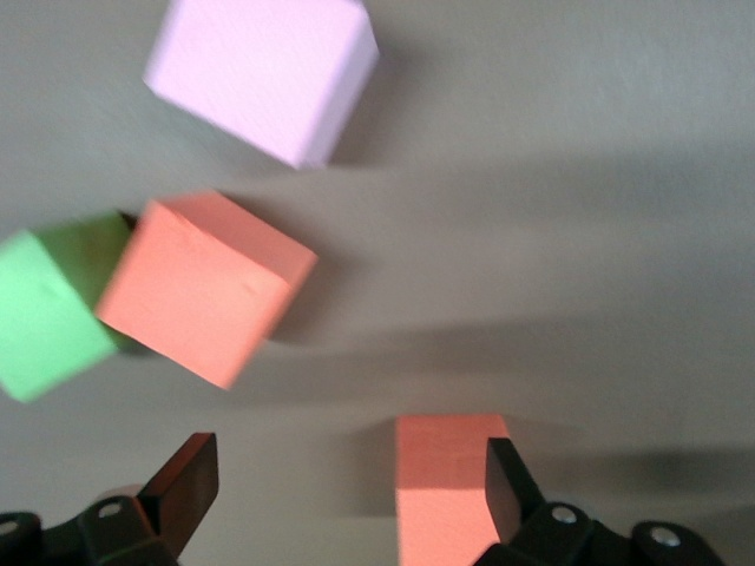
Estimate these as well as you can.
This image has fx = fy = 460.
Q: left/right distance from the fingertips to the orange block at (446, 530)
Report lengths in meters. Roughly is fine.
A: Right 0.04 m
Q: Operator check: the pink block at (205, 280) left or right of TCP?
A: Left
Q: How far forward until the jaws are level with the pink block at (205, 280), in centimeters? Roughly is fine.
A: 3 cm
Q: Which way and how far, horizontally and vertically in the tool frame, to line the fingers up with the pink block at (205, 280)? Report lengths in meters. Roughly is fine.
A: Left 0.06 m, up 0.06 m
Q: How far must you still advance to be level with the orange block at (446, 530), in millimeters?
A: 42 mm
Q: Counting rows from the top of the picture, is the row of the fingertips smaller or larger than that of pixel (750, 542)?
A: Smaller
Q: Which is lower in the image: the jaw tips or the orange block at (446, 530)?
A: The orange block at (446, 530)
